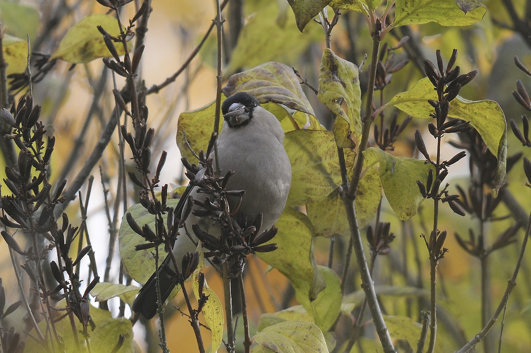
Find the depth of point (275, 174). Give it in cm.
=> 54.6
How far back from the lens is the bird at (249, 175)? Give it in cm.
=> 55.5
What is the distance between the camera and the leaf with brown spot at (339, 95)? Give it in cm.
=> 47.2
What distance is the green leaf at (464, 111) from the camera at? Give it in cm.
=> 47.1
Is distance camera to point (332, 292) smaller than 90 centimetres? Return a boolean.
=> true
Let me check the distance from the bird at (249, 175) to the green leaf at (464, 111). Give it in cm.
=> 15.4
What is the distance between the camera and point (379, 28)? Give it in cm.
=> 45.9
